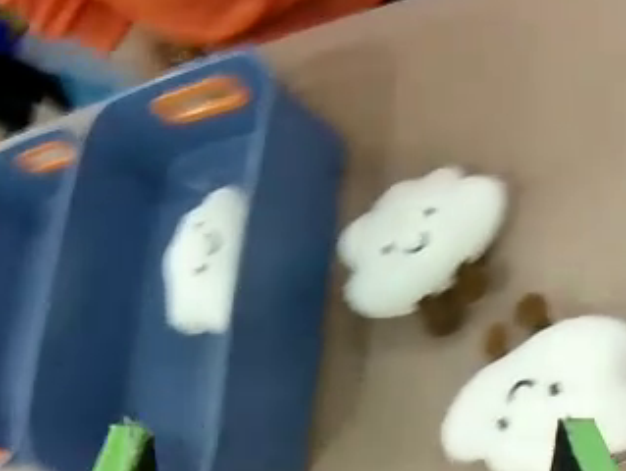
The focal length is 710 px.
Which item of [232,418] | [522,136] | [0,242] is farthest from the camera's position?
[0,242]

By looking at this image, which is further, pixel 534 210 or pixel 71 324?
pixel 71 324

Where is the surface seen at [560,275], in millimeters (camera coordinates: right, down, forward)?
(132, 21, 365)

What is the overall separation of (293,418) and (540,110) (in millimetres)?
234

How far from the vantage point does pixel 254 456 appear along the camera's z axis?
374mm

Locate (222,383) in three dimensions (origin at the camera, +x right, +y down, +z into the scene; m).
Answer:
(-0.047, 0.076, 0.359)

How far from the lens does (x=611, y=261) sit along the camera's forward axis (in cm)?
34.9

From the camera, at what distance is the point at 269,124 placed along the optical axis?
0.409 meters

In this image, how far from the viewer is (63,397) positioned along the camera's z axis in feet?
1.618

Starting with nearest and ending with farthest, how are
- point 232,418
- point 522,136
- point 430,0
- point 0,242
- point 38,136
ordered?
point 232,418 < point 522,136 < point 430,0 < point 38,136 < point 0,242

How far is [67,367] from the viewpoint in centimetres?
50.0

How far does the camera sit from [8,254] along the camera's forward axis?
672 millimetres

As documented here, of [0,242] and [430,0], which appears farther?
[0,242]

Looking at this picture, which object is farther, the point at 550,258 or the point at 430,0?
the point at 430,0

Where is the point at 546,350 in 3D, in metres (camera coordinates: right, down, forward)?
(0.107, 0.052, 0.311)

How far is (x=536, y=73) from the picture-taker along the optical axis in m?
0.413

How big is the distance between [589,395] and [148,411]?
1.122 feet

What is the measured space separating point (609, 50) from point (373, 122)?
0.167 meters

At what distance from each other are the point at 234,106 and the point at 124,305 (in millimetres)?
180

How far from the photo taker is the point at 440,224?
37.7 centimetres

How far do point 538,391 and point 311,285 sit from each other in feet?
0.562

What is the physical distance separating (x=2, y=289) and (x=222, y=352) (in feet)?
1.307

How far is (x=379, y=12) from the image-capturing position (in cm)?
51.6
